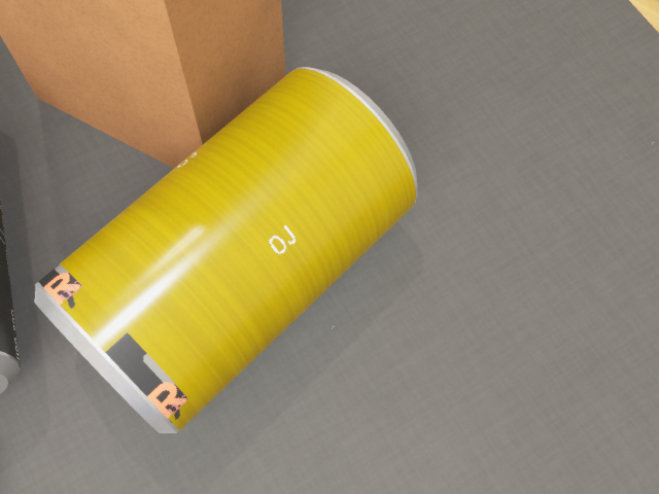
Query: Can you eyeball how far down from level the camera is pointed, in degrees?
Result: 68
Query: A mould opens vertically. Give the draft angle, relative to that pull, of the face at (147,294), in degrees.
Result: 79
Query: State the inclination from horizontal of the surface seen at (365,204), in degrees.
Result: 54
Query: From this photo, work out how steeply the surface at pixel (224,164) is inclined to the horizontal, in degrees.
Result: 19
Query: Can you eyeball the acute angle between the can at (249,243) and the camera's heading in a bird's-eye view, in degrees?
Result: 42
